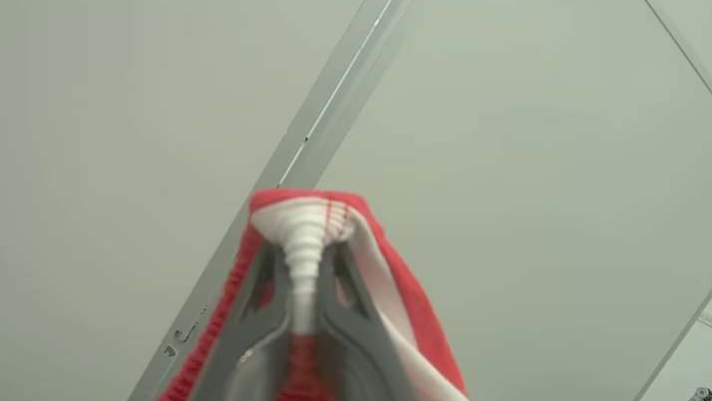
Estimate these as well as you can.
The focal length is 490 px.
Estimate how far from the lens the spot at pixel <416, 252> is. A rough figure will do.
72 cm.
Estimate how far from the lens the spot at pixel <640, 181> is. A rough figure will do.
92 cm.
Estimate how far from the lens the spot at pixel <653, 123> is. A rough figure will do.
89 cm.
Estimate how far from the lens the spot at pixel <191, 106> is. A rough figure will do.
50 cm.
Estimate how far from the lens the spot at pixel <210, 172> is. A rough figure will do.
54 cm.
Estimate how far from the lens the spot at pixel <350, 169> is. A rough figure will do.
62 cm.
